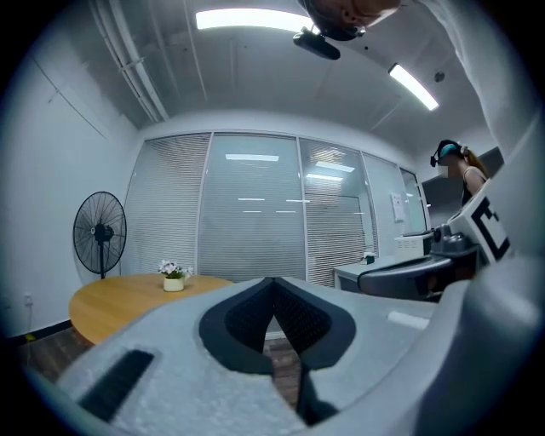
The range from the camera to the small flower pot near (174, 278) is 0.61m.
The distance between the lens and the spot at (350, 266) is 1.19m.
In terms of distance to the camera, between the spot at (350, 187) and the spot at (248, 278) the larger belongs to the spot at (350, 187).
